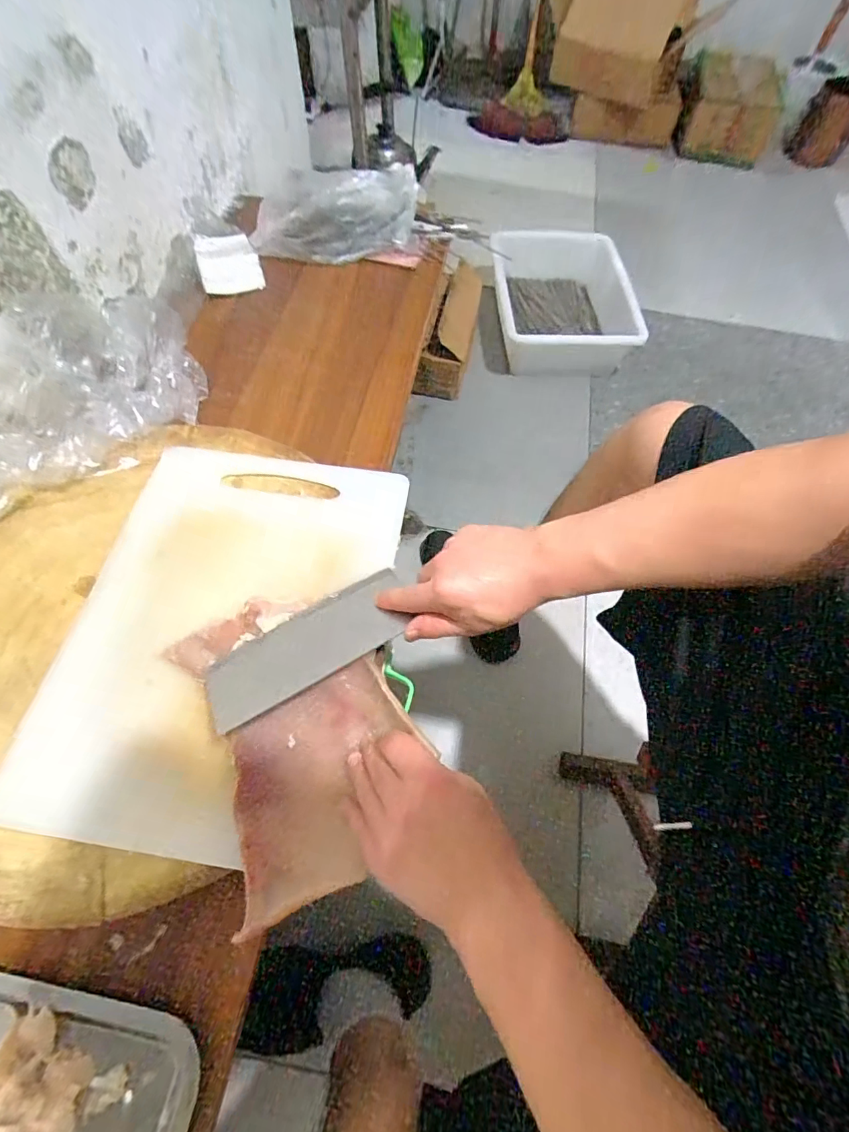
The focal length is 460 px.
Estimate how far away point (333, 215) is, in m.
0.760
